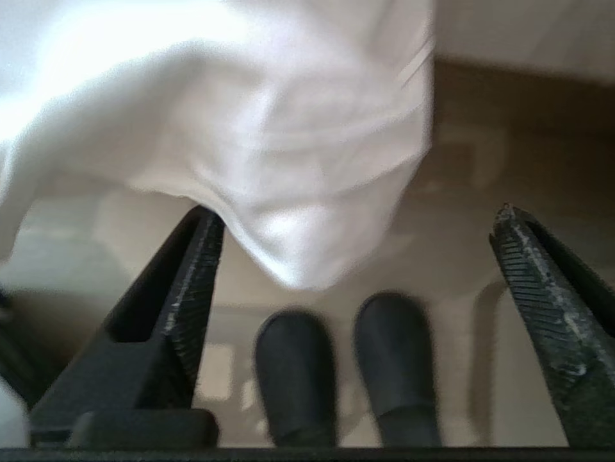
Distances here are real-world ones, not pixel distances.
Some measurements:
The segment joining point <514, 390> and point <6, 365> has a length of 53.1 centimetres.
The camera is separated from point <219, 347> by 65.0 centimetres.
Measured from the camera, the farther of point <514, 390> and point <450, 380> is point <450, 380>.
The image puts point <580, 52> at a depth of 30.0 centimetres.
